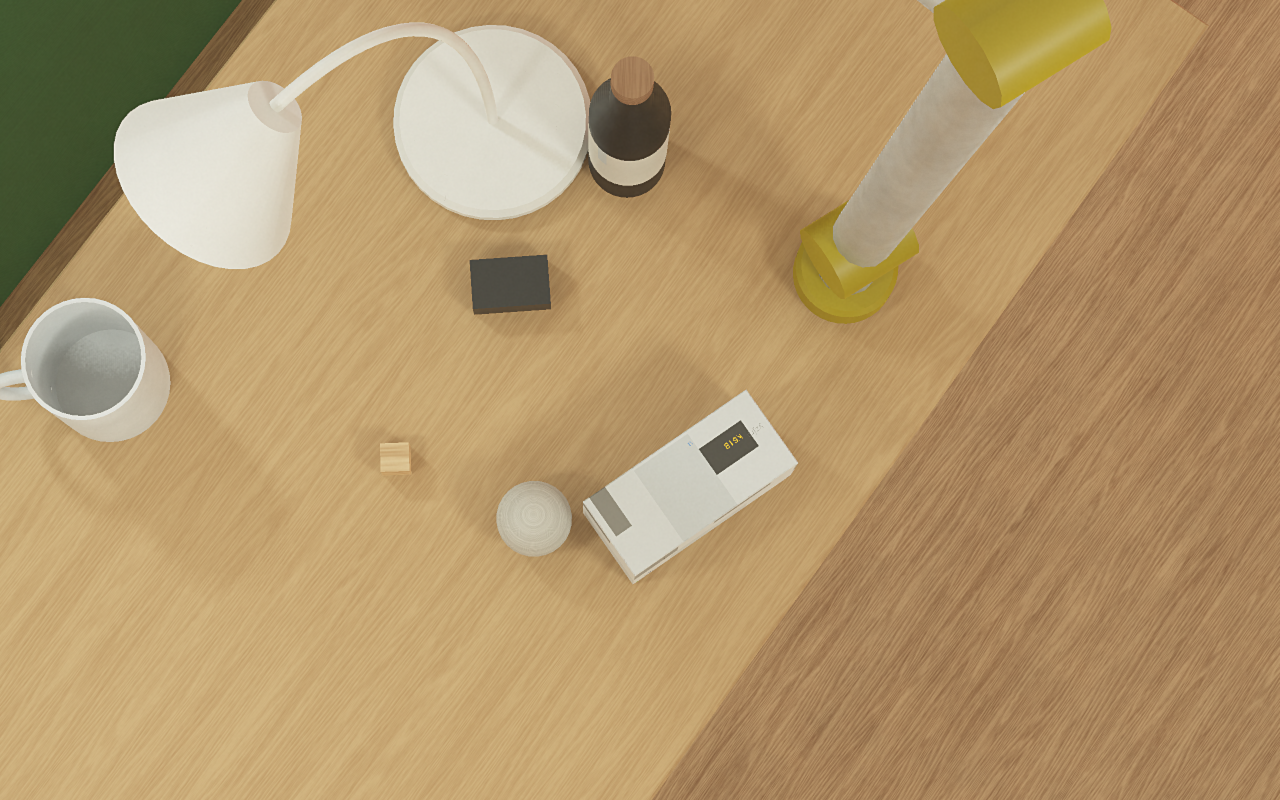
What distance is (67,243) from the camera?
9.295ft

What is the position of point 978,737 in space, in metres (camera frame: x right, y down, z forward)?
(0.365, 0.364, 2.771)

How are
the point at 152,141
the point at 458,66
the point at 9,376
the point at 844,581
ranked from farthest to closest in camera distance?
the point at 844,581 → the point at 458,66 → the point at 9,376 → the point at 152,141

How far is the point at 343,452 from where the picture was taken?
1.960 metres

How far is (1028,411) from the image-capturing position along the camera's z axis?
2.828 meters

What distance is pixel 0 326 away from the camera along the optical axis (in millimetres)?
2817

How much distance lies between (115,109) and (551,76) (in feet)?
2.943

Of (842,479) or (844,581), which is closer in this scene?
(842,479)

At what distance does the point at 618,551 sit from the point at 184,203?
434mm

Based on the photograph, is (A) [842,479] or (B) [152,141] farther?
(A) [842,479]

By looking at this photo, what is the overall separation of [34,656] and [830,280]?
65.9 centimetres

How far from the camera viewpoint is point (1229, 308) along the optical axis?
9.353 feet

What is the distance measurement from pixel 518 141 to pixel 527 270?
0.103 m

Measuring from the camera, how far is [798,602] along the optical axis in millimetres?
2789

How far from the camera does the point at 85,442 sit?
1957 millimetres

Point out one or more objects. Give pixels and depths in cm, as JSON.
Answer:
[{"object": "block", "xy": [510, 284], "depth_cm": 196.0}, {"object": "mug", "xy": [92, 370], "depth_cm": 196.1}]

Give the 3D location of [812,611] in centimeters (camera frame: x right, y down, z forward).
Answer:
(18.7, 23.0, 278.8)

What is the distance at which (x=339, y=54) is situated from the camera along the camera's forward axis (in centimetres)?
162.2
